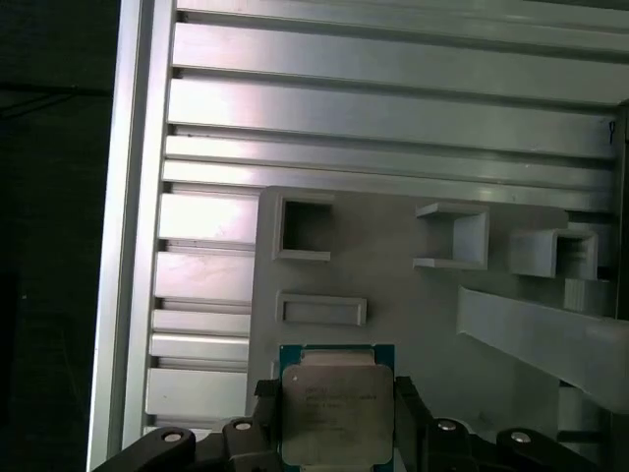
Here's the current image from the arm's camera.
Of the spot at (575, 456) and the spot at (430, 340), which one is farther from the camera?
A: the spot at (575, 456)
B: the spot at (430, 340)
B

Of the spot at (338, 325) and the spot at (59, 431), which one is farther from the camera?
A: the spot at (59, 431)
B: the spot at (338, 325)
A

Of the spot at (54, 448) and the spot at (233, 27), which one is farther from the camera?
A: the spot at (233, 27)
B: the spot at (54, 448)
B

